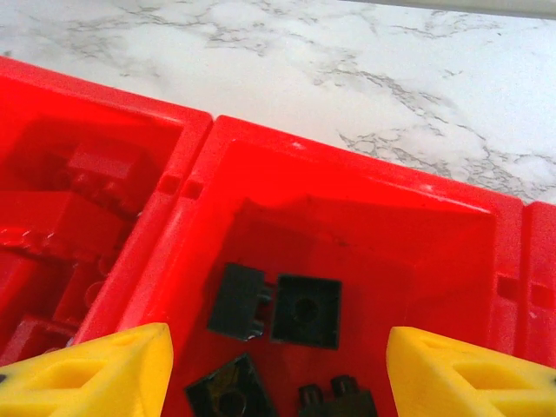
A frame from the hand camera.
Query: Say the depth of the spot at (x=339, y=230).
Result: 17.5cm.
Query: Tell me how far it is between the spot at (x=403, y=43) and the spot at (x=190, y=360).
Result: 25.7cm.
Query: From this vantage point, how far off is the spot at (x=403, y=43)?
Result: 25.5cm.
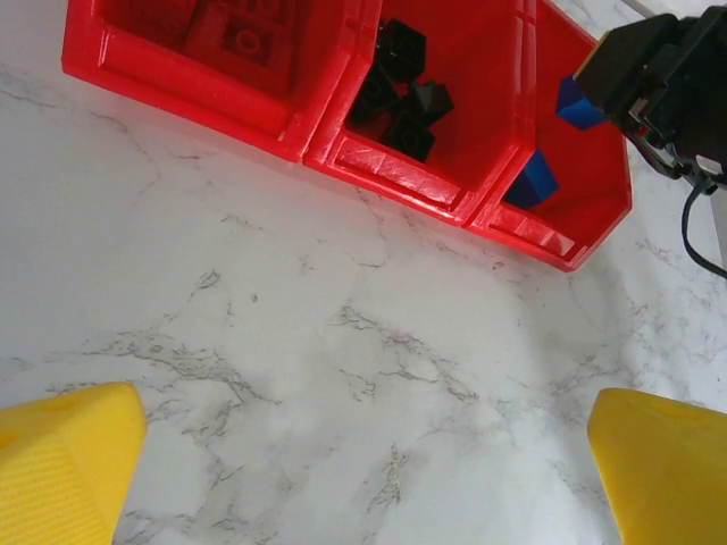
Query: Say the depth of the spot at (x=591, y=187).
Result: 35.2cm.
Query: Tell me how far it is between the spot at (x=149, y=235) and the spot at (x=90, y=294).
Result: 4.0cm.
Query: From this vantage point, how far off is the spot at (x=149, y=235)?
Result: 23.1cm.
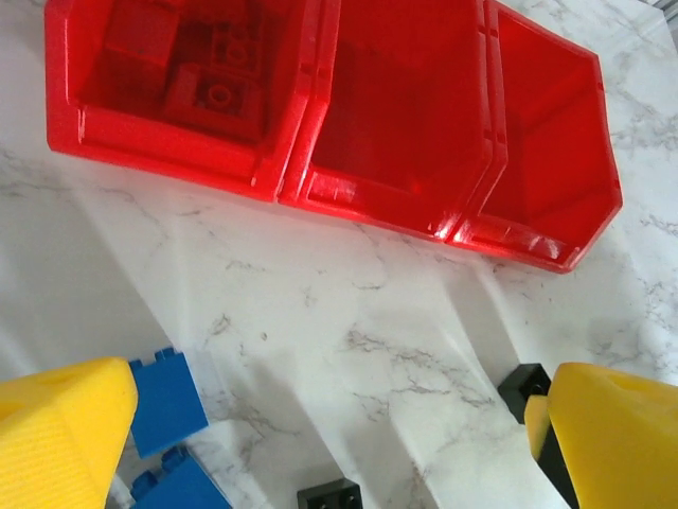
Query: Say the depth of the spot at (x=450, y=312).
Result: 31.1cm.
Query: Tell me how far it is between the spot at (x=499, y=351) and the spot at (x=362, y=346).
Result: 11.7cm.
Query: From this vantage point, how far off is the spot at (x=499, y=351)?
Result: 31.8cm.
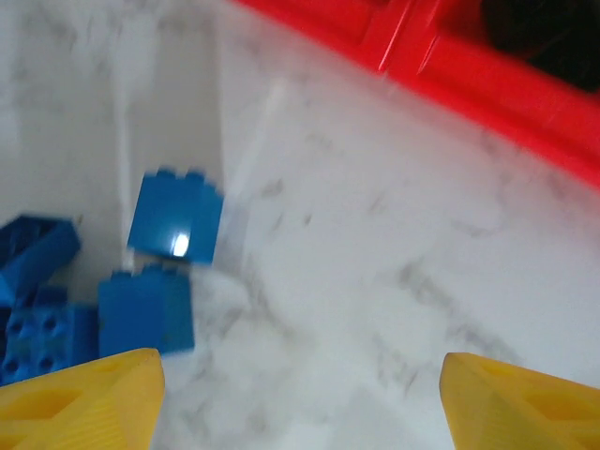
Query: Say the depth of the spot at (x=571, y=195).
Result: 18.3cm.
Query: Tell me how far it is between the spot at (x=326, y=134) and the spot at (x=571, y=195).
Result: 12.9cm.
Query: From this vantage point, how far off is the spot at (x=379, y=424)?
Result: 17.1cm.
